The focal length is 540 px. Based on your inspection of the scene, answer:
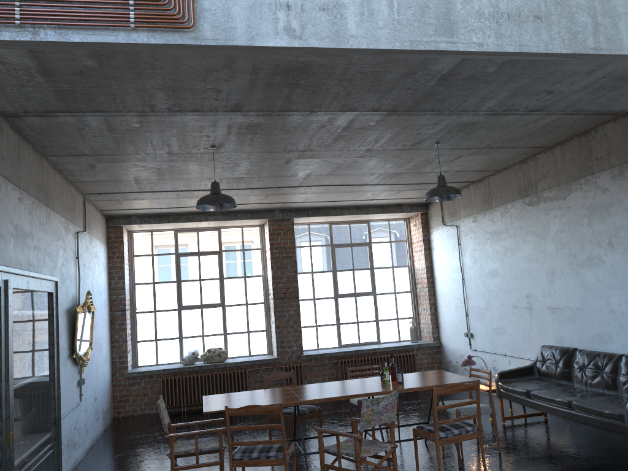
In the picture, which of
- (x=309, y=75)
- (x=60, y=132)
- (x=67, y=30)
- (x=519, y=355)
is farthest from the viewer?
(x=519, y=355)

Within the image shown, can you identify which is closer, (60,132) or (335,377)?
(60,132)

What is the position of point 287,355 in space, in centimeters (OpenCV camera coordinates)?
(-54, 247, 1121)

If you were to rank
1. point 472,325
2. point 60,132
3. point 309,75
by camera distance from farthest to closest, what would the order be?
point 472,325 > point 60,132 > point 309,75

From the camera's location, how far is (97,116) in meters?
5.35

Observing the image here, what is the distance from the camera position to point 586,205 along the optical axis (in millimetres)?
7240

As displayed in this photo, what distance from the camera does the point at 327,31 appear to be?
3229 mm

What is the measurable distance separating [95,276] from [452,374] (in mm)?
6136

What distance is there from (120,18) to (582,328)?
6.96 metres

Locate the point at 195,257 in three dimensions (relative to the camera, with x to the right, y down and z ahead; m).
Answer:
(-2.57, 0.47, 11.86)

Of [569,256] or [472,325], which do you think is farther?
[472,325]

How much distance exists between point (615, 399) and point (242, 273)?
7.81m

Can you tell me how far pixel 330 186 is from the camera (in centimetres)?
956

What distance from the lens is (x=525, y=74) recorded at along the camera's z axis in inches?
152

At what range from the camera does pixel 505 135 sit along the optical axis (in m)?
7.13

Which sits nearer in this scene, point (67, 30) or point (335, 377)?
point (67, 30)

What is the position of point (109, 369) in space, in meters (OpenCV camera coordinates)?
(-3.85, 2.52, 10.23)

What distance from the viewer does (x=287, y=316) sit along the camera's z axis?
11.3m

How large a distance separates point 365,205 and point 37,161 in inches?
281

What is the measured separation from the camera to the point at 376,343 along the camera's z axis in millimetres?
12420

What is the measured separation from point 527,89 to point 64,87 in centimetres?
331

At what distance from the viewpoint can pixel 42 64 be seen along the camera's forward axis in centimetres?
315

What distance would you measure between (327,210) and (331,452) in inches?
271
